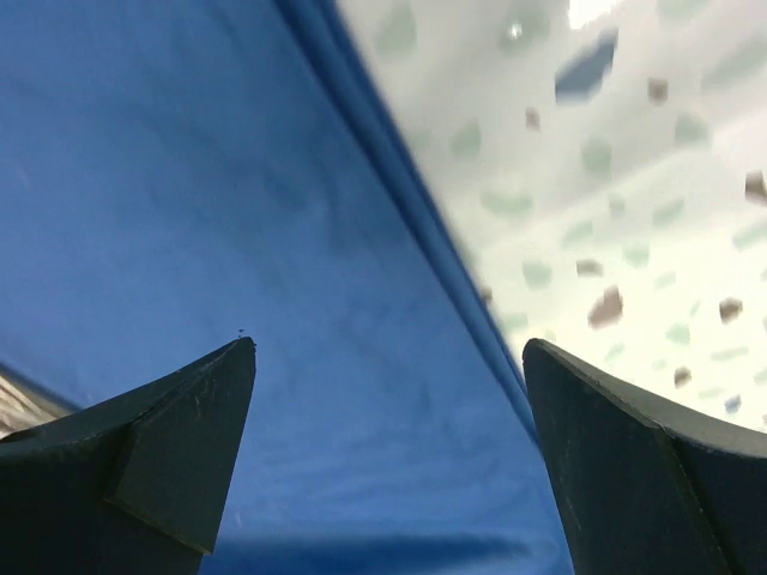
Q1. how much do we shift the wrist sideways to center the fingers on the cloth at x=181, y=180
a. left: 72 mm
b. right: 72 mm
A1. a

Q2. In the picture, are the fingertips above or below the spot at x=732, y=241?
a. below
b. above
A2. a

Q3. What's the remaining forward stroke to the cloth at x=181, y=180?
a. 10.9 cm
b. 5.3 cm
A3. b

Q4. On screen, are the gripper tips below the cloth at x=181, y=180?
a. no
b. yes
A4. b

